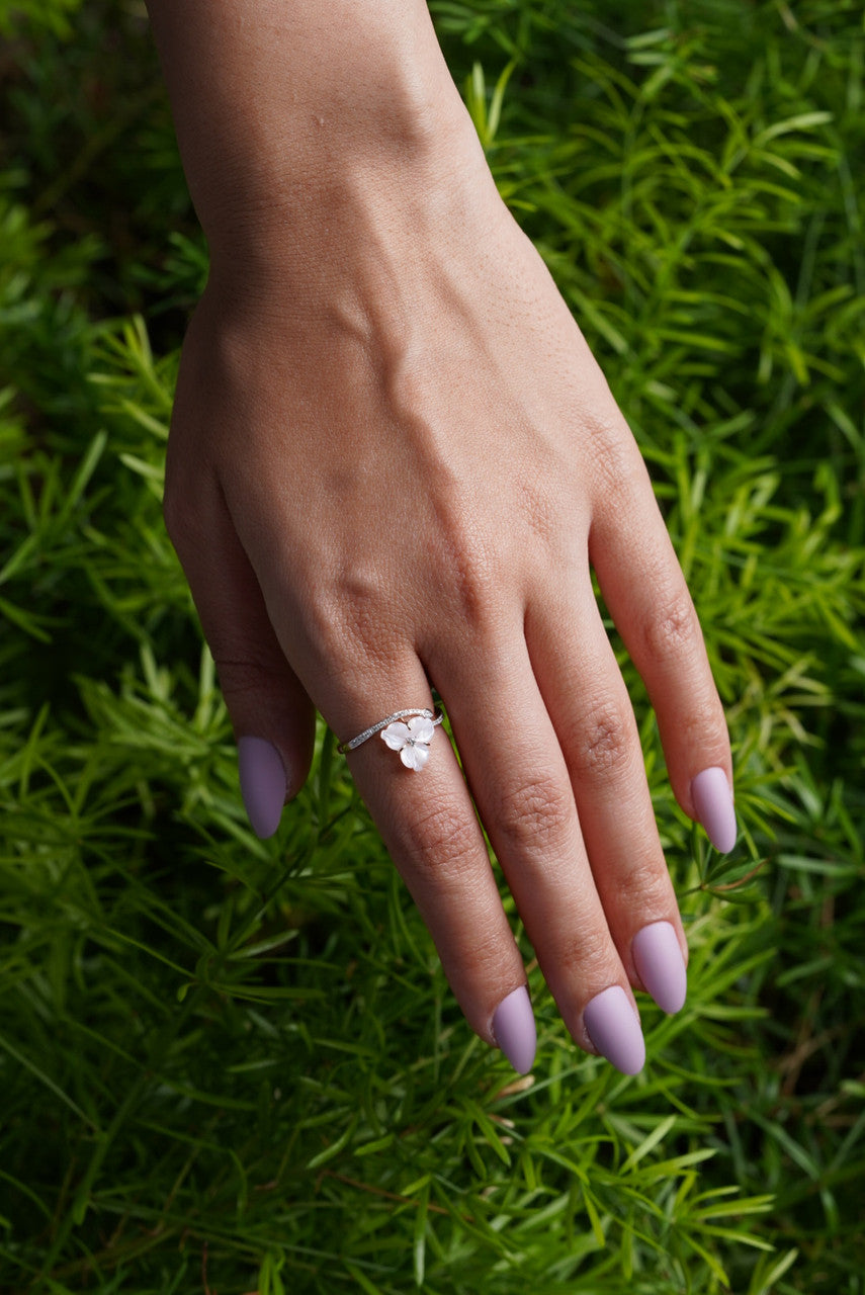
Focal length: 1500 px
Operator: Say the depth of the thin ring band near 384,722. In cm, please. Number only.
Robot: 28.1
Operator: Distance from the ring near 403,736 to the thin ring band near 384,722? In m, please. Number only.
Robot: 0.004
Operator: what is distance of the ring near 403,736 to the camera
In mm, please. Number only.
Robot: 280
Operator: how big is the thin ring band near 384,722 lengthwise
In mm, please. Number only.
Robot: 21
